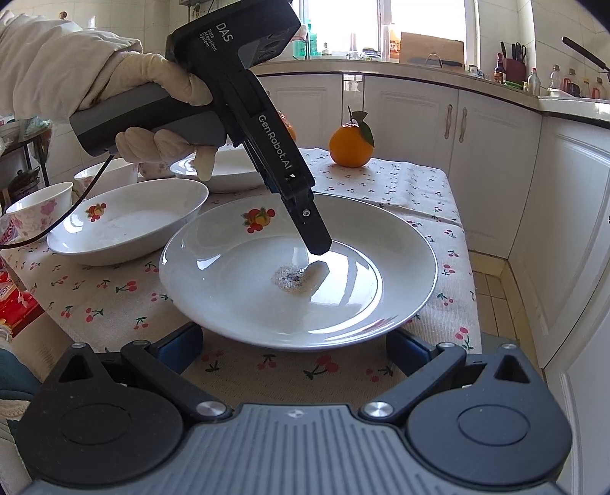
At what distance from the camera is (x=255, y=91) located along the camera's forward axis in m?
0.14

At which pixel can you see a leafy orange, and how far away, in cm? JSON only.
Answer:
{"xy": [350, 144], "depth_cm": 45.4}

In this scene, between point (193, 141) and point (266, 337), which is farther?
point (193, 141)

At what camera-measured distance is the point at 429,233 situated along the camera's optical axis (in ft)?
0.89

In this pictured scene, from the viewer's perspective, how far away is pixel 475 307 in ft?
0.57

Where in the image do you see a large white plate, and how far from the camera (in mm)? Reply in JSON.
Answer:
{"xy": [343, 289], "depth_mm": 185}

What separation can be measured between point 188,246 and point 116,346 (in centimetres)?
8.8

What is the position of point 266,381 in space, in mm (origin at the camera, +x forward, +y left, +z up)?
(131, 15, -59)

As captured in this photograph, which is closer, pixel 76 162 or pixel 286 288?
pixel 286 288

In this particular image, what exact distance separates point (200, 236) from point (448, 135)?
1.08m

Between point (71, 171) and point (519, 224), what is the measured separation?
2481 mm

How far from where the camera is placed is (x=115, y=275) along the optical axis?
203mm

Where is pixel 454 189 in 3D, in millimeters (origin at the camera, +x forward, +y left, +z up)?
(1009, -649, 296)

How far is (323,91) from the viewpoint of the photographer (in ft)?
3.35

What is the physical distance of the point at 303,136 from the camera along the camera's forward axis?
116.4 centimetres

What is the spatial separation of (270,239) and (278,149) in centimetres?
10.3

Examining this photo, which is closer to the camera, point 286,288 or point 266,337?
point 266,337

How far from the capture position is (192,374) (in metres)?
0.13

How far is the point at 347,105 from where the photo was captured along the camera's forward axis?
1.02 meters
